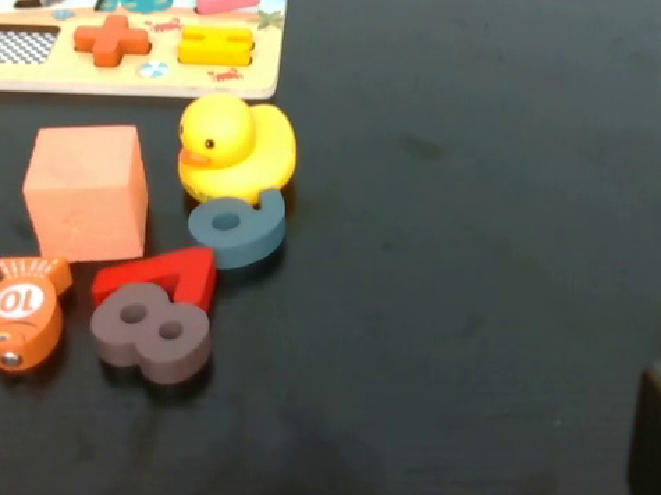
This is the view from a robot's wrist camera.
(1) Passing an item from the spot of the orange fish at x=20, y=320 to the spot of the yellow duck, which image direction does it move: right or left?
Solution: right
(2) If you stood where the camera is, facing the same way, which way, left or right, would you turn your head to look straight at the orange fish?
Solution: left
